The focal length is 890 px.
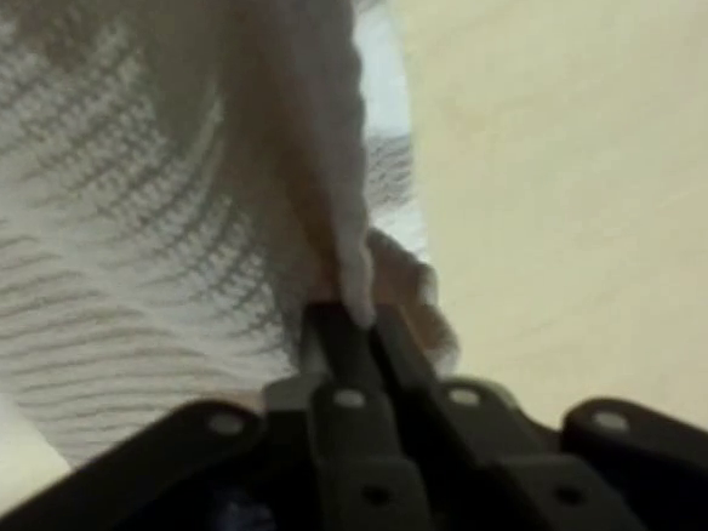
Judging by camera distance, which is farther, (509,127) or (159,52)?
(509,127)

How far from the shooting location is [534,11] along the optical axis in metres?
0.346

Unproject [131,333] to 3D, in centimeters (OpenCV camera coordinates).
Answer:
(-4.9, 1.5, 19.2)

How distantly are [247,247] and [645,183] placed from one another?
0.334 meters

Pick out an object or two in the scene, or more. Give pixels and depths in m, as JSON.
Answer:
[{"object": "cloth", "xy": [47, 192], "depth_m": 0.170}]

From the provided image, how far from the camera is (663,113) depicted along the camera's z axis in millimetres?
433

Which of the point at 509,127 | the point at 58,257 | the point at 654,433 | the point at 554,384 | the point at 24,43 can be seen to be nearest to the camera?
the point at 654,433

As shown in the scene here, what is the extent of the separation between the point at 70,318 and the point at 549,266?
1.013 feet

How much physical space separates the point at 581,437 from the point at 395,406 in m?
0.029

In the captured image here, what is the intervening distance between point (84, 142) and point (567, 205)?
12.14 inches

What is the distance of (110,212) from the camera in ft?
0.555

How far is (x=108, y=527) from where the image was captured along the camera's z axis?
0.096 m

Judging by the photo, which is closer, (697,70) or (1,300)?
(1,300)

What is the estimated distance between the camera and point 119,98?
160mm

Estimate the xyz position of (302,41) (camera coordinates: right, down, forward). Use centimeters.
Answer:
(-0.9, -4.0, 15.9)

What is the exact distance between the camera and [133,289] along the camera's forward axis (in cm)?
18.0

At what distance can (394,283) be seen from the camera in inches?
7.10

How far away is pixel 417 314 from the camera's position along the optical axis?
177 mm
